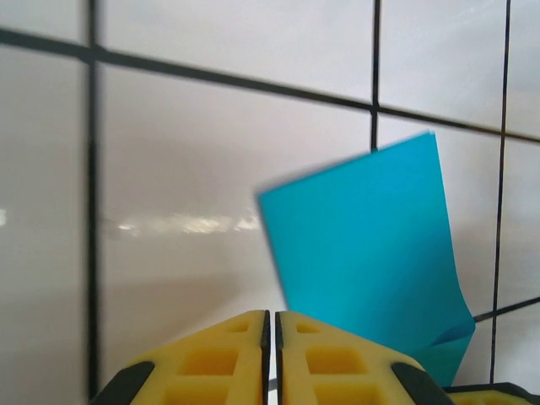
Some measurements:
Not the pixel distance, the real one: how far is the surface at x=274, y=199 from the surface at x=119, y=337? 0.061 m
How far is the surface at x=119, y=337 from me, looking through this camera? 0.089 m
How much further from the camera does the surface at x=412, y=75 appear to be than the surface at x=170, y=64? 0.050 m
